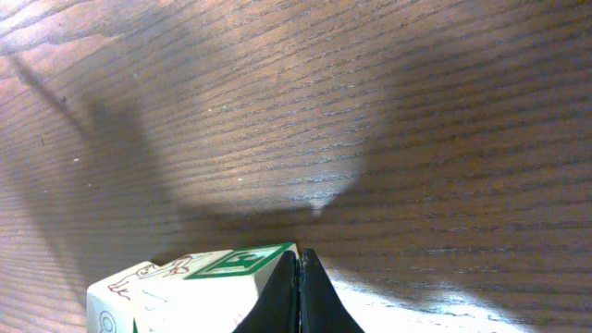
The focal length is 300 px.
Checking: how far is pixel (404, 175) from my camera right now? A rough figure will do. 9 centimeters
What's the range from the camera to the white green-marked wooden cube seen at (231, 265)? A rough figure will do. 10 centimeters
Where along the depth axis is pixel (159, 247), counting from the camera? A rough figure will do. 14 centimeters
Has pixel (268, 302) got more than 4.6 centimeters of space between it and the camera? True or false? True
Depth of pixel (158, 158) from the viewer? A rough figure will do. 14 centimeters
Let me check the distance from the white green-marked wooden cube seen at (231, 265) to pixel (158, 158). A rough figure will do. 7 centimeters
